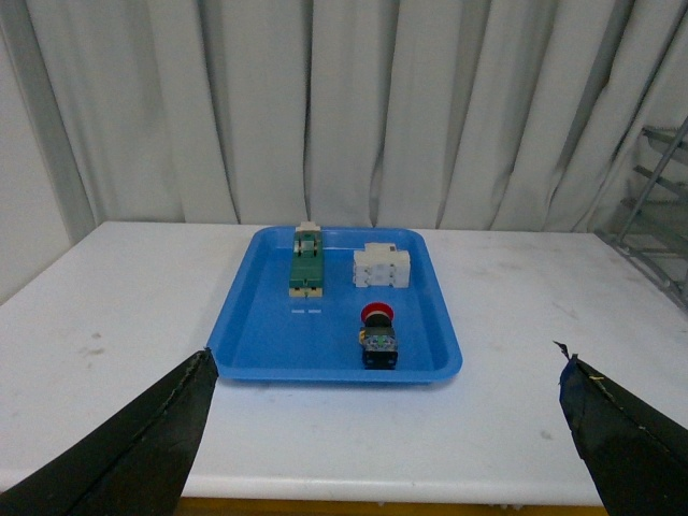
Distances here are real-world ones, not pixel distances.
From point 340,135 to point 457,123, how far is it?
0.596ft

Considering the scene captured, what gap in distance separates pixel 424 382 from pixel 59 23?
66.6 centimetres

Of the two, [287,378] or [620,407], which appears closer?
[620,407]

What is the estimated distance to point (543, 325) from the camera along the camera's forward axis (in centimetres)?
54.3

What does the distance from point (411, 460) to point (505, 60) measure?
1.762ft

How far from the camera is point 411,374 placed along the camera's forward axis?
1.379 ft

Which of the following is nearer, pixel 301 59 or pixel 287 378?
pixel 287 378

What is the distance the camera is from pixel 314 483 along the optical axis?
13.94 inches

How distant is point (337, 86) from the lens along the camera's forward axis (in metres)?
0.617

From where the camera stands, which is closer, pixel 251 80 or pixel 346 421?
pixel 346 421

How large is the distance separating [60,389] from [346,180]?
0.479m

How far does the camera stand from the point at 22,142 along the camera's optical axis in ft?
1.930

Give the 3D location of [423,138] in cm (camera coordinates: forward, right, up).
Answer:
(65.9, 12.2, 19.4)

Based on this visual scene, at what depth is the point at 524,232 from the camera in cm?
77.1

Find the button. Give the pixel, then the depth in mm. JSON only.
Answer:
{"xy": [378, 337], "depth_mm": 461}

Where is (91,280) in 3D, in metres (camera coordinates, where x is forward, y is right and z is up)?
(0.607, -0.359, -0.023)

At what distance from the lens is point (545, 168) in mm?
677

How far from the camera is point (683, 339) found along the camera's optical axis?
1.736 ft
